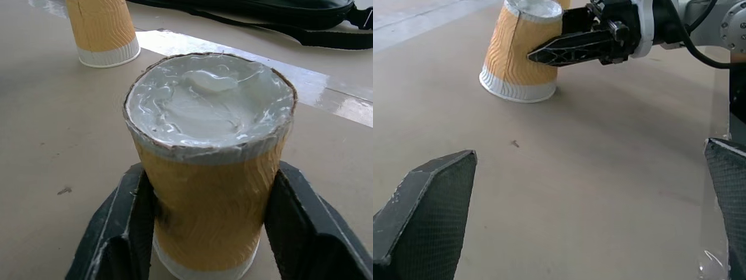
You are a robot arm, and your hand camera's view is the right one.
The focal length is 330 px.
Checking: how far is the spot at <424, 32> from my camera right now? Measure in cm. It's 36.5cm away.
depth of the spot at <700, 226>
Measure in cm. Approximately 24.4cm.
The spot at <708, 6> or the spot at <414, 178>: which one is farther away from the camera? The spot at <708, 6>, I'd say.
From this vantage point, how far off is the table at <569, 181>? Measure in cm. I'd say 24.6cm.
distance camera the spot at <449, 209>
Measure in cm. 7.9cm.
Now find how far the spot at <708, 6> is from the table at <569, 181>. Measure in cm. It's about 20.3cm.
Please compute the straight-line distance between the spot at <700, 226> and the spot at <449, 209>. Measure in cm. About 21.7cm.
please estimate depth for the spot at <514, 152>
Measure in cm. Close to 25.6cm.
